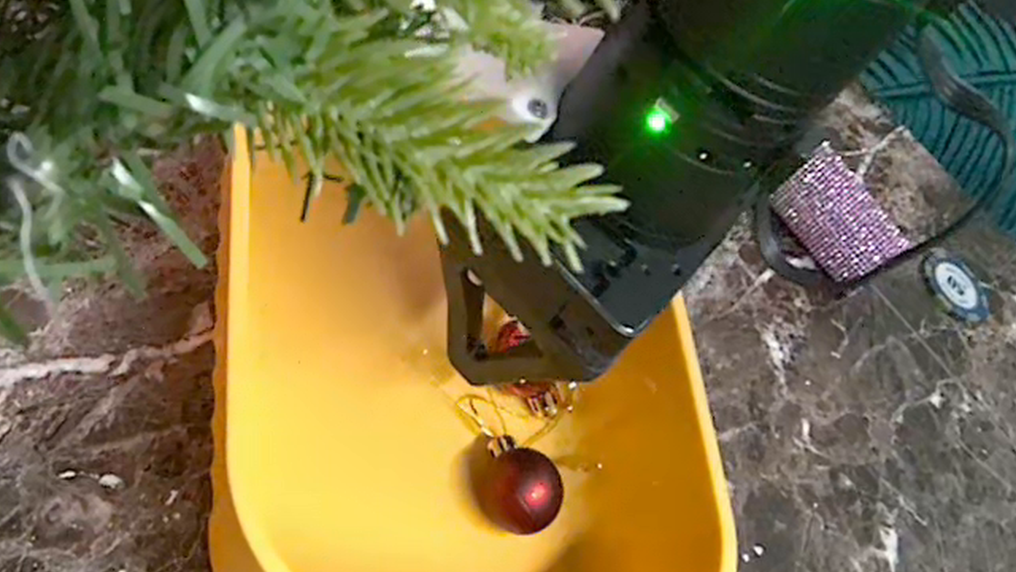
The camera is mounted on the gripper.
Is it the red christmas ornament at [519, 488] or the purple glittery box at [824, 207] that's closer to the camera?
red christmas ornament
